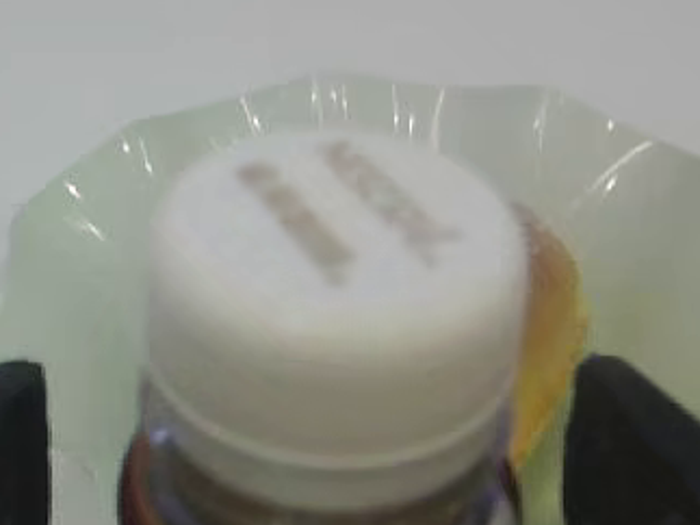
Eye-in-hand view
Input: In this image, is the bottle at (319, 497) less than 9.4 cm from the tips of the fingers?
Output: Yes
